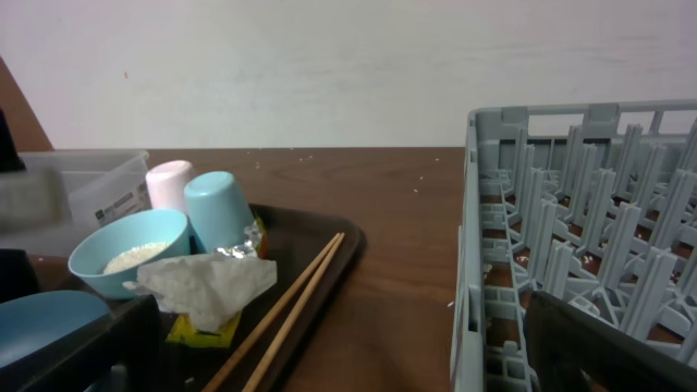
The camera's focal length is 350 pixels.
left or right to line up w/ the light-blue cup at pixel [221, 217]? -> left
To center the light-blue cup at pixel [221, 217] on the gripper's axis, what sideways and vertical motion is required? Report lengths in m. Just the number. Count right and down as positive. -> (-0.136, 0.110)
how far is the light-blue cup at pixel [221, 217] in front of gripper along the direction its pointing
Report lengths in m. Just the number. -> 0.265
